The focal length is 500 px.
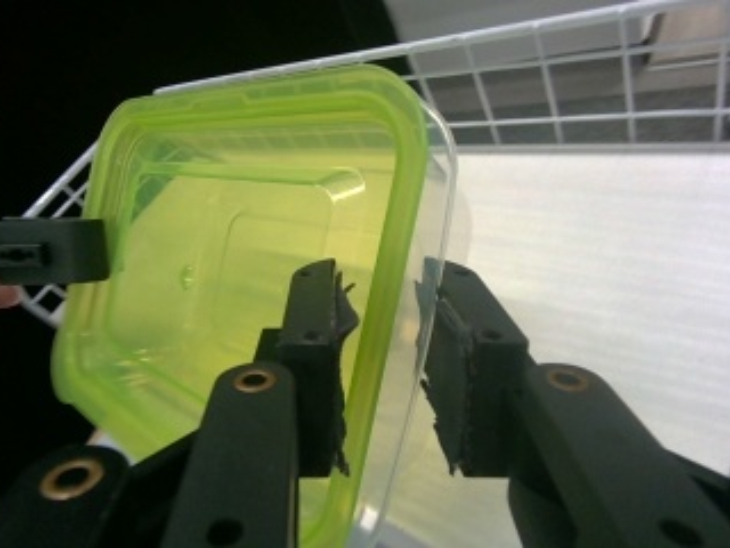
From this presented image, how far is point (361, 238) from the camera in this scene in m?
0.175

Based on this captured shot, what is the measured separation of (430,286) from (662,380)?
258 millimetres

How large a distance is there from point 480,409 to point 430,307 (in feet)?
0.105

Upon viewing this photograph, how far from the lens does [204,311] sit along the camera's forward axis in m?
0.208

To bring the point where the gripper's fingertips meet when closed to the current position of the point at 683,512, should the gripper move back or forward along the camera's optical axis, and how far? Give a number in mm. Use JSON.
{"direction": "back", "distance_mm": 61}

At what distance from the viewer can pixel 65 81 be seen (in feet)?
2.915

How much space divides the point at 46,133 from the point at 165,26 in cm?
32.0

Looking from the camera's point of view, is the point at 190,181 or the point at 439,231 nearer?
the point at 439,231

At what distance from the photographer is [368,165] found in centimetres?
17.7

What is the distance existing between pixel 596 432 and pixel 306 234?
0.451ft

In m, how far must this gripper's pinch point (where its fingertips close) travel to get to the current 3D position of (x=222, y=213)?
0.118

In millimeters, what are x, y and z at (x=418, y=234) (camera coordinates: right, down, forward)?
(11, -9, 108)

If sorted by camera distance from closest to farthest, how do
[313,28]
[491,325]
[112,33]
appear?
1. [491,325]
2. [112,33]
3. [313,28]

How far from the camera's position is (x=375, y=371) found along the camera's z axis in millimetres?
105

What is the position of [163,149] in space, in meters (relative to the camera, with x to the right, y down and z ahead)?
(-0.094, -0.058, 0.226)

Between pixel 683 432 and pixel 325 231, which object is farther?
pixel 683 432

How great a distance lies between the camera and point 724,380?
286 millimetres

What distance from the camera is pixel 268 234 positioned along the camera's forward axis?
195 mm

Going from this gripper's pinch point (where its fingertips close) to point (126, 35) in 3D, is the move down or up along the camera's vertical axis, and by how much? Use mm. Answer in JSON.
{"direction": "up", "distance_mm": 472}

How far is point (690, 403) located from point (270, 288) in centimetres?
24.9

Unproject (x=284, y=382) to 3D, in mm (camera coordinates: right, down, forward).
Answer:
(-12, 16, 73)

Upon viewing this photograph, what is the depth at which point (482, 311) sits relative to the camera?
0.297 ft

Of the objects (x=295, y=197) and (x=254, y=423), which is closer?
(x=254, y=423)

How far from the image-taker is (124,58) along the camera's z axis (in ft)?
3.104

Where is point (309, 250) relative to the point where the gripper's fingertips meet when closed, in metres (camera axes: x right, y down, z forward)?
(-0.024, -0.015, 0.073)

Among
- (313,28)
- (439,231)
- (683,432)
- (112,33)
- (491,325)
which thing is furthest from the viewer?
(313,28)
